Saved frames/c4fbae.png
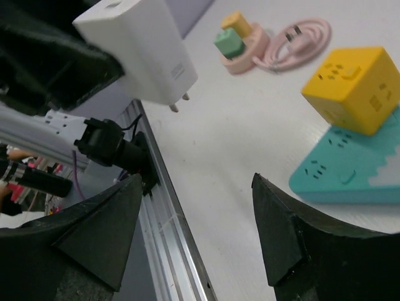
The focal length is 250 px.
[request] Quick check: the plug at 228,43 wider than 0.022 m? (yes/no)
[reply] Yes
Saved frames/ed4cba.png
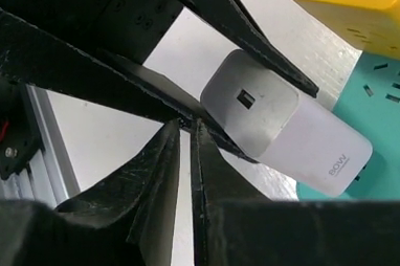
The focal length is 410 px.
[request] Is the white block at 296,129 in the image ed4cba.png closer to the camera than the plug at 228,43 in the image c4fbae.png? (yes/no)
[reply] Yes
